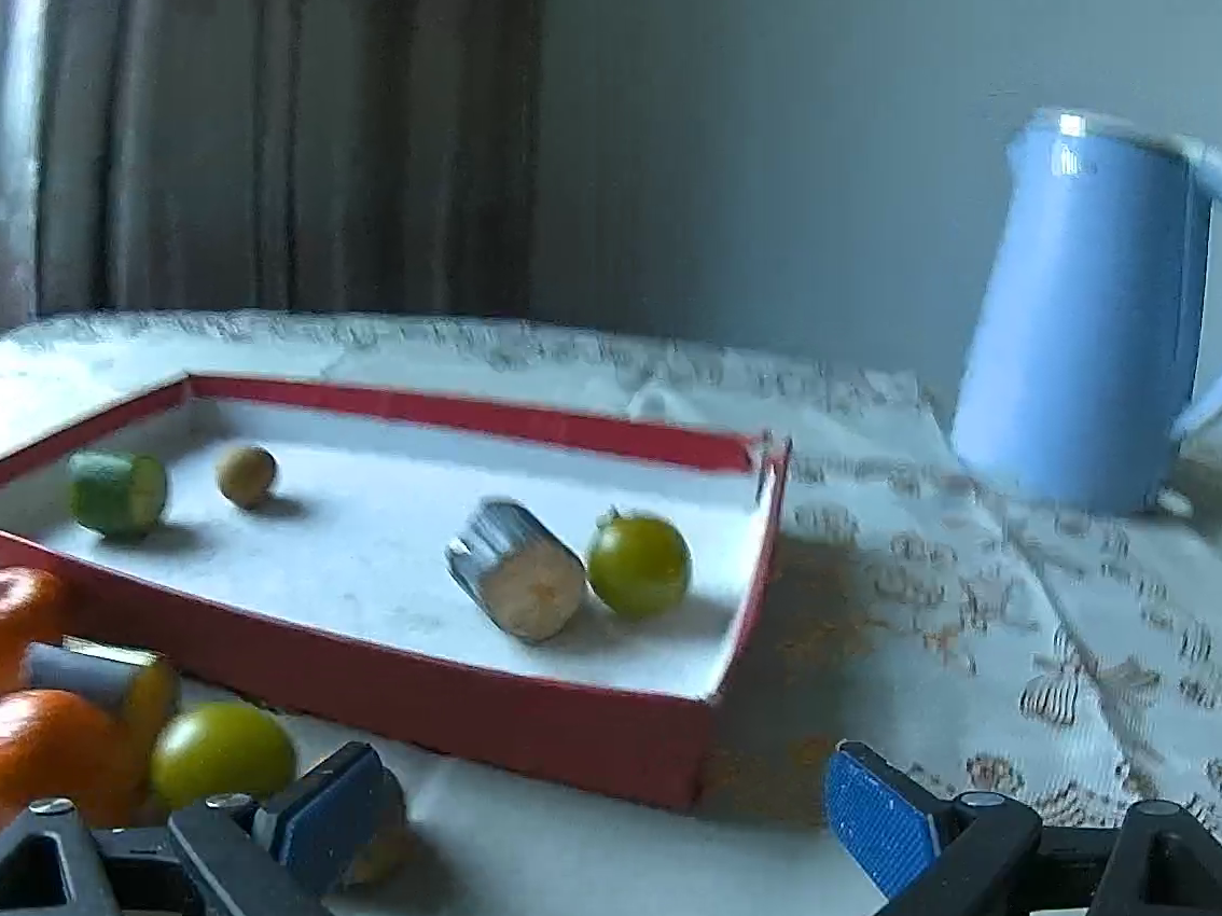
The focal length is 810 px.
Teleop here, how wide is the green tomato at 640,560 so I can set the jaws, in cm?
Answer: Roughly 3.4 cm.
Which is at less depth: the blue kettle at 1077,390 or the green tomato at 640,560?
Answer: The green tomato.
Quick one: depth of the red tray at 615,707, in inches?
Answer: Roughly 7.2 in.
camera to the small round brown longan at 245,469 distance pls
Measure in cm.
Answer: Roughly 31.6 cm.
